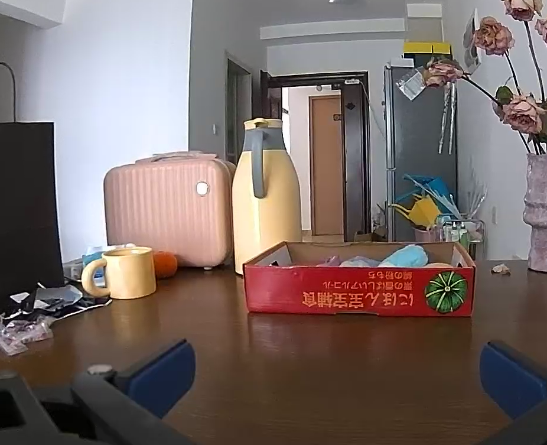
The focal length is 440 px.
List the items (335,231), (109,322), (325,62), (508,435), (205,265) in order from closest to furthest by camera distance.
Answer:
(508,435)
(109,322)
(205,265)
(325,62)
(335,231)

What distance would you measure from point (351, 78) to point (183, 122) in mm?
2537

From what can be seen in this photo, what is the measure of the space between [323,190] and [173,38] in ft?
9.611

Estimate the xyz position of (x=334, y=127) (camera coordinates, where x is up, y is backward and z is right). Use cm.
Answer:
(118.5, -539.4, 74.0)

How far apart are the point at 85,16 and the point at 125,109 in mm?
1039

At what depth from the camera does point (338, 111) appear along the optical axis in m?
5.374

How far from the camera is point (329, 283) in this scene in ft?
1.960

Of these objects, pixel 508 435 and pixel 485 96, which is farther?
pixel 485 96

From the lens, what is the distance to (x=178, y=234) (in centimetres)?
94.5

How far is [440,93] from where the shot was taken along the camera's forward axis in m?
3.163

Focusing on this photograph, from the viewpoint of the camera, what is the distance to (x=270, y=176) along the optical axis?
84.7cm

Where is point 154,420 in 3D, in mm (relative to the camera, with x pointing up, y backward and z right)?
(-37, -76, -24)

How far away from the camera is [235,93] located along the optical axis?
4320mm

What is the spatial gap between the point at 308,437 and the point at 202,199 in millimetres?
673

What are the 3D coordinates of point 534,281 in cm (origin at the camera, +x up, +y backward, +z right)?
(-10.6, -69.9, 47.4)

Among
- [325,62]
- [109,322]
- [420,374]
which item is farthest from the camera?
[325,62]

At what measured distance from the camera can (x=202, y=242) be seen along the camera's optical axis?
3.074ft

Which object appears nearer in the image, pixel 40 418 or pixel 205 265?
pixel 40 418

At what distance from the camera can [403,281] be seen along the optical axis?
1.865ft

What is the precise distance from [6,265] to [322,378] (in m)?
0.594

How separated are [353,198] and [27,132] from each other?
15.196ft

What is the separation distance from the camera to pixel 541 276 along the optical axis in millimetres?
731

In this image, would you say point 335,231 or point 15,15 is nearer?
point 15,15
